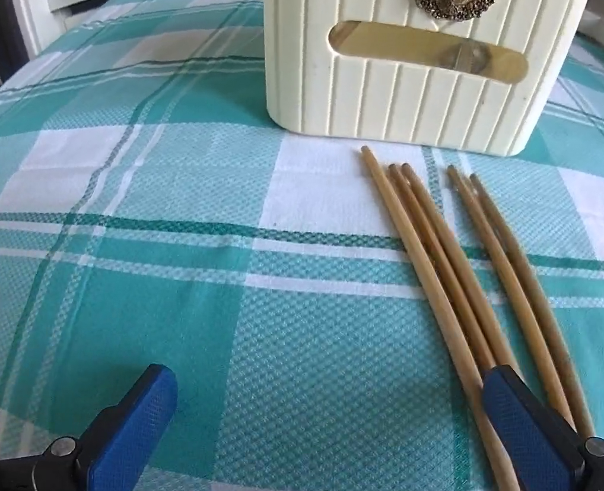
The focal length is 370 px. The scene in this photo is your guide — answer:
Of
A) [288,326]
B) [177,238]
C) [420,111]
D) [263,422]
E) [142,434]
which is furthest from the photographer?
[420,111]

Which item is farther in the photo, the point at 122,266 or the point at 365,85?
the point at 365,85

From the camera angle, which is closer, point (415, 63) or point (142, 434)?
point (142, 434)

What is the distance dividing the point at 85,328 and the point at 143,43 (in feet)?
0.97

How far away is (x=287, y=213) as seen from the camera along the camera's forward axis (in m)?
0.16

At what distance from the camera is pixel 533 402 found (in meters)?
0.07

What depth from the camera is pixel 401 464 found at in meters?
0.10

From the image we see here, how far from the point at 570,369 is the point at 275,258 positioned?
0.13m

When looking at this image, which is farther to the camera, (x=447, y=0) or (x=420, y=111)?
(x=420, y=111)

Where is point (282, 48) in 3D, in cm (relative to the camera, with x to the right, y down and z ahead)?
(-1.1, -9.4, 15.7)

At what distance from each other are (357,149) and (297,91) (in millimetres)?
44

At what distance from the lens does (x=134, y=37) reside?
0.31 metres

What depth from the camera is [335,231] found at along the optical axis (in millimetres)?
152

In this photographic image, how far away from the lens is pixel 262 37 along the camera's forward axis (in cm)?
28.6

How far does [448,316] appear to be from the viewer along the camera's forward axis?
0.12 meters

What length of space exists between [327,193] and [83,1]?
2.249 feet

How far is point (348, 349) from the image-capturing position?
0.396 feet

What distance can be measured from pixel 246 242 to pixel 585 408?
0.15 meters

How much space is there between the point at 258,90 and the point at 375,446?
0.692 feet

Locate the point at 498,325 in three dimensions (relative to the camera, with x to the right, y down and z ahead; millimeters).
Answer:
(74, 30, 122)

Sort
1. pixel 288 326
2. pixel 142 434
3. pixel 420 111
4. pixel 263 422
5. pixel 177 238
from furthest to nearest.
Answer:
pixel 420 111, pixel 177 238, pixel 288 326, pixel 263 422, pixel 142 434

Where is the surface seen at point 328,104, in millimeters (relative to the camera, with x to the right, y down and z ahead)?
(12, -70, 173)

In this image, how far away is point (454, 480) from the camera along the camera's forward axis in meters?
0.09
